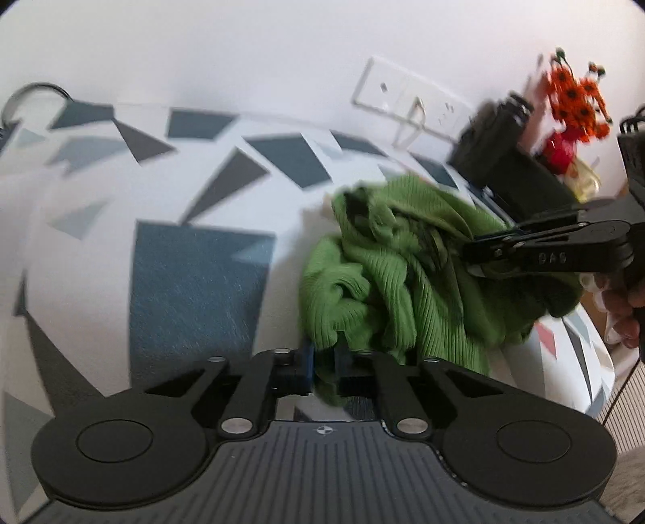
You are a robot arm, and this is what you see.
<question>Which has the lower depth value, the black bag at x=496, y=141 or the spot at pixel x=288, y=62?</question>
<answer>The spot at pixel x=288, y=62</answer>
